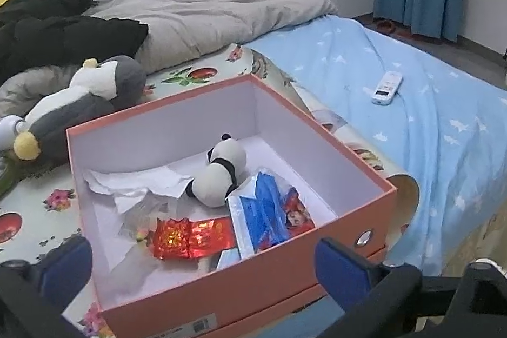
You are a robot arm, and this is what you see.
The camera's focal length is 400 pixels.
If only the left half of the picture were kept, would the white remote at (387, 87) be cropped out? Format: JSON

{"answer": "yes"}

If the screen darkens row by row starting at the bottom, which of the white remote at (387, 87) or the red foil packet at (192, 237) goes dark first? Format: JSON

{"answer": "the red foil packet"}

Would a person facing the camera see the small panda plush at (222, 175) to the right of the white remote at (387, 87)? Format: JSON

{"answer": "yes"}

